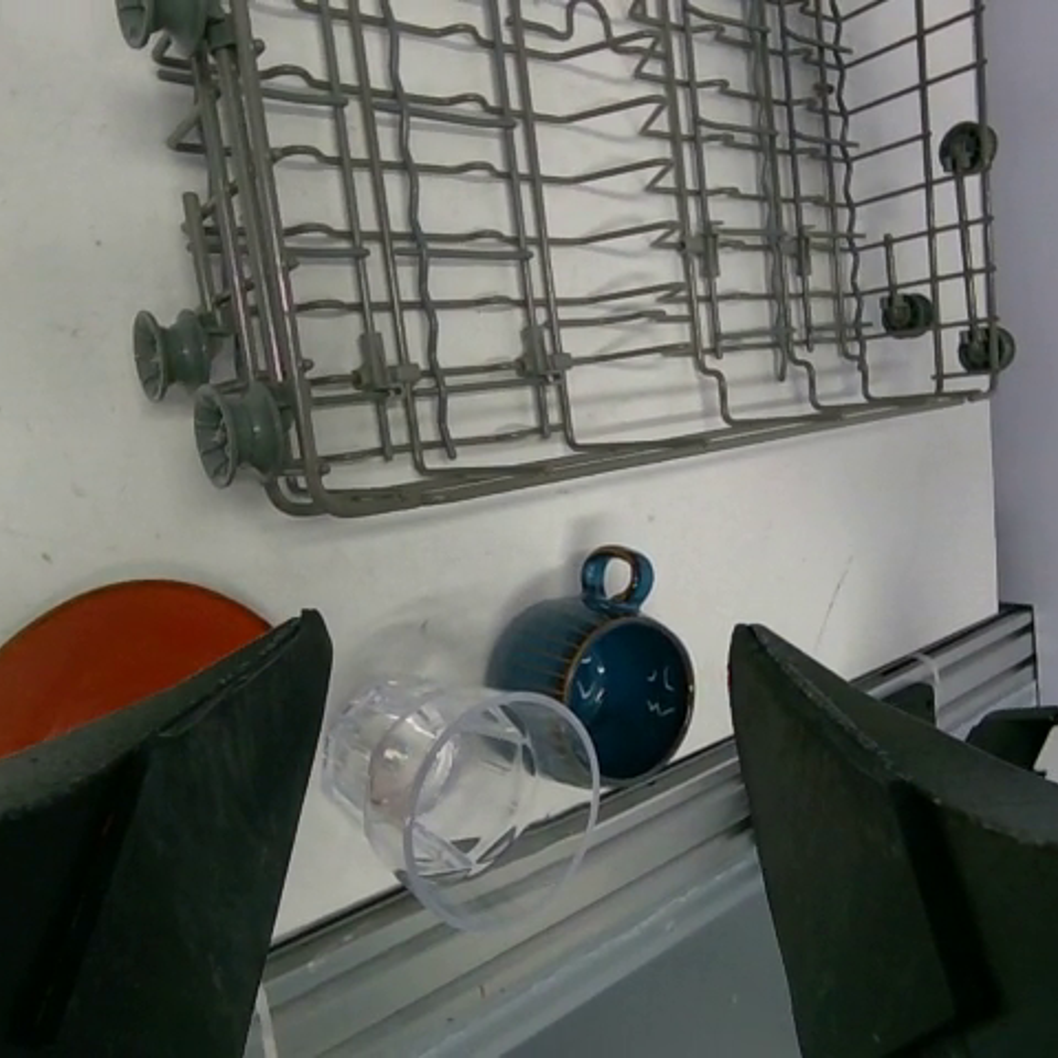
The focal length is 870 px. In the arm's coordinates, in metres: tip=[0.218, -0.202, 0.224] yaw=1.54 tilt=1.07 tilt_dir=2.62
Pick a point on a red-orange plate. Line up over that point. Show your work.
Red-orange plate: at (115, 644)
Where the gripper would land: (179, 583)
Offset right in the image ≈ -0.019 m
Offset up in the image ≈ -0.021 m
Image right, in the arm's axes = (cos(yaw), sin(yaw)) = (cos(1.54), sin(1.54)) = (0.031, 1.000)
Image up, in the arm's axes = (-sin(yaw), cos(yaw)) = (-1.000, 0.031)
Move = offset right × image right + offset up × image up = -0.019 × (0.031, 1.000) + (-0.021) × (-1.000, 0.031) = (0.020, -0.020) m
Goal = tip + move = (0.218, -0.202) + (0.020, -0.020) = (0.238, -0.222) m
Length of the move = √(0.020² + (-0.020)²) = 0.028 m
Already lined up (within 0.02 m)? 0.028 ≥ 0.02, so no
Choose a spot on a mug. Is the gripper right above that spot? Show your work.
Mug: at (635, 682)
Where the gripper would land: (179, 583)
Offset right in the image ≈ 0.205 m
Offset up in the image ≈ -0.052 m
Image right, in the arm's axes = (cos(yaw), sin(yaw)) = (cos(1.54), sin(1.54)) = (0.031, 1.000)
Image up, in the arm's axes = (-sin(yaw), cos(yaw)) = (-1.000, 0.031)
Move = offset right × image right + offset up × image up = 0.205 × (0.031, 1.000) + (-0.052) × (-1.000, 0.031) = (0.058, 0.203) m
Goal = tip + move = (0.218, -0.202) + (0.058, 0.203) = (0.276, 0.001) m
Length of the move = √(0.058² + 0.203²) = 0.211 m
Lined up (within 0.02 m)? 0.211 ≥ 0.02, so no
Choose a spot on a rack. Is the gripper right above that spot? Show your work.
Rack: at (516, 243)
Where the gripper would land: (179, 583)
Offset right in the image ≈ 0.150 m
Offset up in the image ≈ 0.154 m
Image right, in the arm's axes = (cos(yaw), sin(yaw)) = (cos(1.54), sin(1.54)) = (0.031, 1.000)
Image up, in the arm's axes = (-sin(yaw), cos(yaw)) = (-1.000, 0.031)
Move = offset right × image right + offset up × image up = 0.150 × (0.031, 1.000) + 0.154 × (-1.000, 0.031) = (-0.149, 0.155) m
Goal = tip + move = (0.218, -0.202) + (-0.149, 0.155) = (0.069, -0.047) m
Length of the move = √((-0.149)² + 0.155²) = 0.215 m
Lined up (within 0.02 m)? 0.215 ≥ 0.02, so no
